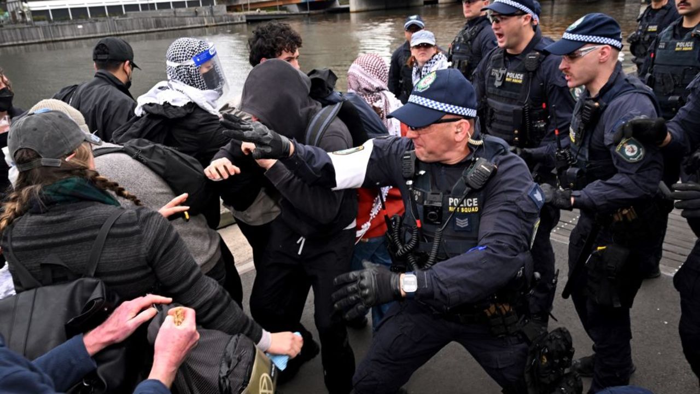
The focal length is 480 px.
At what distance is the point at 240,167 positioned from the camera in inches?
106

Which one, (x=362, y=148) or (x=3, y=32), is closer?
(x=362, y=148)

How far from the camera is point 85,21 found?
39406 mm

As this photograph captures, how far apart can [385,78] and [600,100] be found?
163 cm

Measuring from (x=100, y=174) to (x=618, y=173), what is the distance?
8.59 feet

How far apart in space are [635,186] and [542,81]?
1392 millimetres

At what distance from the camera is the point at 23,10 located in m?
39.4

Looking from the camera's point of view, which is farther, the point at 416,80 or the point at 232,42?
the point at 232,42

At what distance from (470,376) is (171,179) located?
216cm

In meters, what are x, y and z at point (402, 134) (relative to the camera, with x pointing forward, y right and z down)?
(3.53, 0.39, -0.46)

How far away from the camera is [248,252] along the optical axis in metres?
4.48

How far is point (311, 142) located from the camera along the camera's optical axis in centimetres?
259

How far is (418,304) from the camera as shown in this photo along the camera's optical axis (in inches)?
93.1

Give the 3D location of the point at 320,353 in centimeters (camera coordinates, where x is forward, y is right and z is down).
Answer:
(337, -21, 110)

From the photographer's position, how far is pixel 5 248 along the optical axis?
168cm

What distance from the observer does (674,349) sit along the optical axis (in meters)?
3.11

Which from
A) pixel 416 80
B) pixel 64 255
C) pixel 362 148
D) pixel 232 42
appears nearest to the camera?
pixel 64 255

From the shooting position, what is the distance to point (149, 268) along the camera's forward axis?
5.68 feet

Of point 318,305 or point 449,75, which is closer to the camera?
point 449,75

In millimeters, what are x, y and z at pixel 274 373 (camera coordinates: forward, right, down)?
(1918, -300, 704)

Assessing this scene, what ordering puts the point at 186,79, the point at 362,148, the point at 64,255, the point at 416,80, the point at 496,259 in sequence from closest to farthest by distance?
1. the point at 64,255
2. the point at 496,259
3. the point at 362,148
4. the point at 186,79
5. the point at 416,80

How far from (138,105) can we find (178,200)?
3.20ft

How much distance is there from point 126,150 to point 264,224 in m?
0.91
